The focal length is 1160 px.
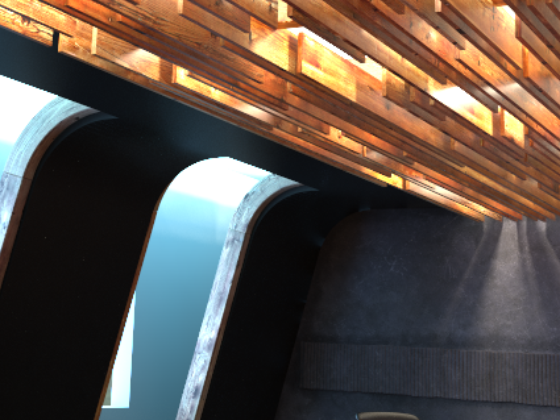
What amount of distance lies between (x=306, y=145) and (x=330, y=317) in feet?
14.7

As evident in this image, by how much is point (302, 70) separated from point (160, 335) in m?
6.32

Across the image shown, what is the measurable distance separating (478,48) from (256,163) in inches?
165

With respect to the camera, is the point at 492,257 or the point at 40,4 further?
the point at 492,257

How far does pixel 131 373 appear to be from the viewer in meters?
11.0

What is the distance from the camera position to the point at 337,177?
9594 millimetres

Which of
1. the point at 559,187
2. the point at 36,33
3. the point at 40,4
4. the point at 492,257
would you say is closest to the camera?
the point at 40,4

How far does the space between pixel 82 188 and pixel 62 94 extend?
1.48 meters

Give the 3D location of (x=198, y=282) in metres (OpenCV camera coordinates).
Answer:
(-0.86, 0.74, 12.17)

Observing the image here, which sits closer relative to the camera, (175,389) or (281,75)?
(281,75)

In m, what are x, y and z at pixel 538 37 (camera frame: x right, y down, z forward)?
(1.06, -0.72, 4.87)

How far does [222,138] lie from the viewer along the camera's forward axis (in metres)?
8.05

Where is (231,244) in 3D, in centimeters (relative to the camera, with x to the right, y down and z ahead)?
(-45, 30, 1059)

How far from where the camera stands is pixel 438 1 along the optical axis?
14.9 ft

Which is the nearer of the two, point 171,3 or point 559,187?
point 171,3

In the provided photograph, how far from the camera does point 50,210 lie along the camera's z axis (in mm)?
7884

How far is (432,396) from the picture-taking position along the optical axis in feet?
37.2

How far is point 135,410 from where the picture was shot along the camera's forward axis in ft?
36.2

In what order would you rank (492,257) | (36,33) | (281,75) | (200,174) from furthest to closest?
1. (200,174)
2. (492,257)
3. (281,75)
4. (36,33)

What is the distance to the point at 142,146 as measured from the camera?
8.25 m

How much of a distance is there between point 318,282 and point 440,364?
1461 mm

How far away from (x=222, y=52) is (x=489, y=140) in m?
2.38

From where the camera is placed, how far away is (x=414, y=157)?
788cm
